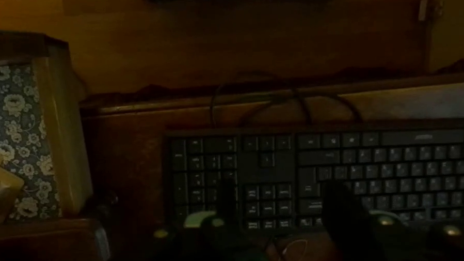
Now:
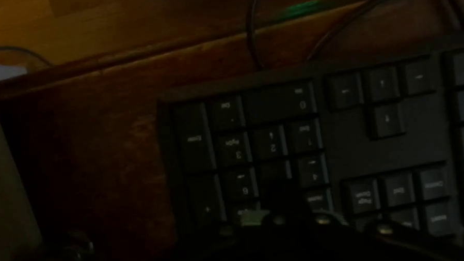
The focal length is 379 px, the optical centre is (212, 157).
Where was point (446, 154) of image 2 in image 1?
[292, 179]
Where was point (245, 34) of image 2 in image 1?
[209, 107]
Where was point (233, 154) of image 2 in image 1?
[195, 165]
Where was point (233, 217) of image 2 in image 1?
[191, 194]
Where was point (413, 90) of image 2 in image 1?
[280, 148]
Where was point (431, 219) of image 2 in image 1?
[280, 207]
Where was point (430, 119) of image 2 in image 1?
[286, 162]
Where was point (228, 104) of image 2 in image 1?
[196, 142]
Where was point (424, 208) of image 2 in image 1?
[278, 202]
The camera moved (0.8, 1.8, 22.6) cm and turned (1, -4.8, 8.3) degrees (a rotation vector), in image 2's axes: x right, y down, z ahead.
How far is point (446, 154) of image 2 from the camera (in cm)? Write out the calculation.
Match in image 1: (292, 179)
Lens distortion: small
Corrected for the turn = (292, 179) rotated by (-1, 4.8, -8.3) degrees = (329, 172)
Disparity in x = 329 - 446 = -117 px
Pixels from centre = 329 - 212 = 117 px
Depth = (focal length * move right - pixels from centre * move ahead) / disparity = (379 * 0.8 - 117 * 22.6) / (-117) = (303.2 - 2644.2) / (-117) = -2341 / (-117) = 20.0 cm
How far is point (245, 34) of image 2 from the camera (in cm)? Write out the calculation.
Match in image 1: (209, 107)
Lens distortion: small
Corrected for the turn = (209, 107) rotated by (-1, 4.8, -8.3) degrees = (234, 112)
Disparity in y = 112 - 34 = 78 px
Pixels from centre = 112 - 157 = -45 px
Depth = (focal length * move down - pixels from centre * move ahead) / disparity = (379 * 1.8 - (-45) * 22.6) / 78 = (682.2 - (-1017)) / 78 = 1699.2 / 78 = 21.8 cm
